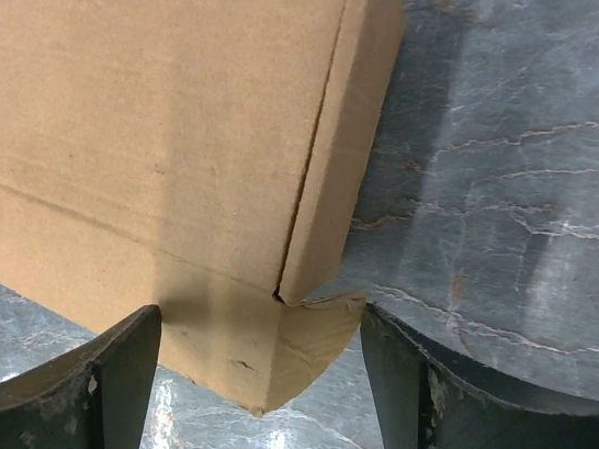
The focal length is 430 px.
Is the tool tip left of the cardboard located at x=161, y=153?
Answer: Nope.
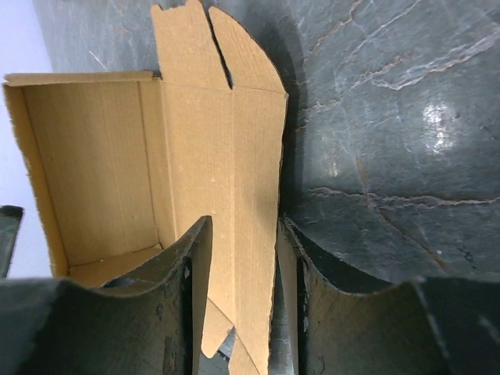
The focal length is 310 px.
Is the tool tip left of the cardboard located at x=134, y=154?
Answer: Nope.
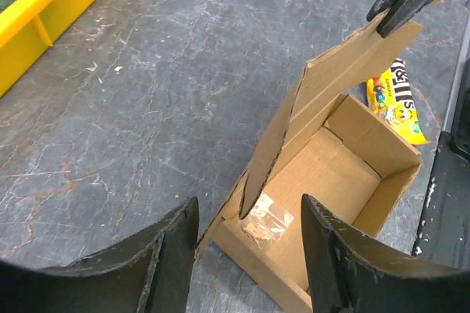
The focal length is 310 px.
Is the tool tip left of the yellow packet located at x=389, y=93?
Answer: Yep.
